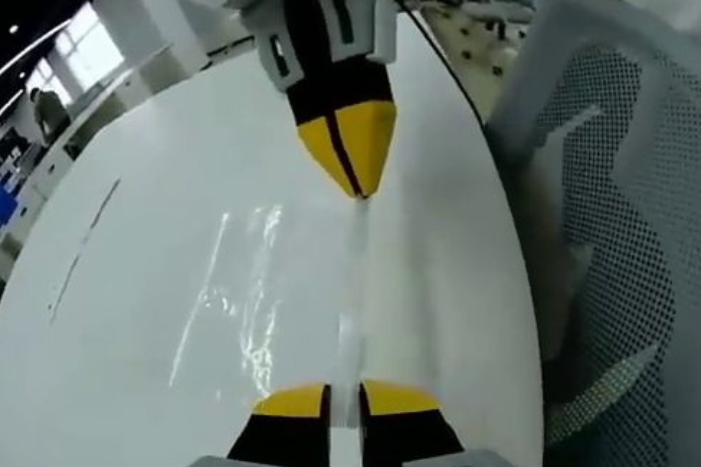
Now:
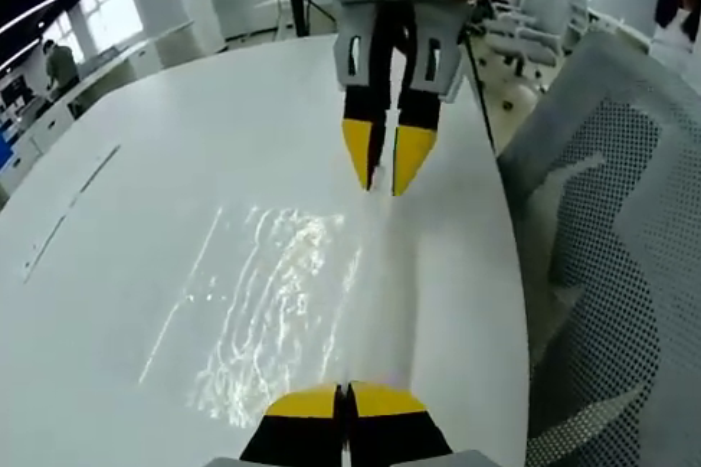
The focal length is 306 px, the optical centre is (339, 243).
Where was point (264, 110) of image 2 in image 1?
[251, 120]
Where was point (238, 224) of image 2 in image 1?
[240, 234]
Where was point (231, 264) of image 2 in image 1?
[238, 274]
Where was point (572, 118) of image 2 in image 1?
[548, 75]
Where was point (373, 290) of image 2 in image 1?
[374, 278]
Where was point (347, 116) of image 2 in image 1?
moved
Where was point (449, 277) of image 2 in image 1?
[447, 254]
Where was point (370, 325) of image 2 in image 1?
[375, 312]
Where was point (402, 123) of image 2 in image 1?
moved
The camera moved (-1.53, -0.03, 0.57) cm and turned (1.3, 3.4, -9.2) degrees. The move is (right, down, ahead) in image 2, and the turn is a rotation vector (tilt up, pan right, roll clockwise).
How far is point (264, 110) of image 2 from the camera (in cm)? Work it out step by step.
Same point in image 1: (251, 120)
Lens distortion: too large to triangulate
Depth ≈ 38.8 cm
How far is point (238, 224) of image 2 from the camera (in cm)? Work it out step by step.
Same point in image 1: (240, 234)
Lens distortion: small
Without the rotation = (240, 234) rotated by (-1.3, -3.4, 9.2) degrees = (222, 223)
Disparity in x = 222 - 238 = -16 px
Pixels from centre = 222 - 339 = -117 px
Depth = (focal length * move right - pixels from centre * move ahead) / disparity = (306 * (-1.53) - (-117) * 0.57) / (-16) = (-468.18 - (-66.69)) / (-16) = -401.49 / (-16) = 25.1 cm
